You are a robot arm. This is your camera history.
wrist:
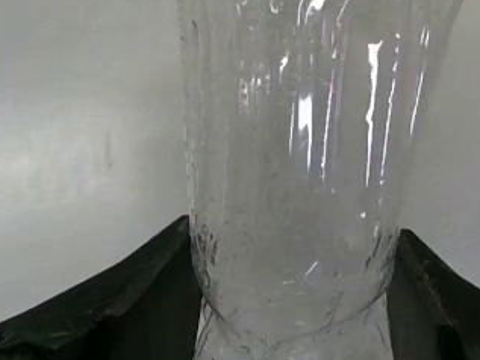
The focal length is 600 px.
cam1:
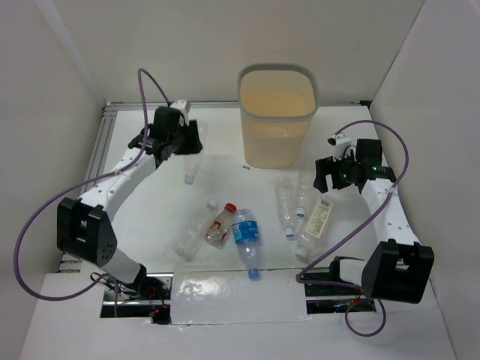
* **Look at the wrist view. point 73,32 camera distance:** 297 mm
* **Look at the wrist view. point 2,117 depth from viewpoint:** 297 mm
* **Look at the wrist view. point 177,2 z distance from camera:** 300 mm
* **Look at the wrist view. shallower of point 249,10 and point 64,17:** point 249,10
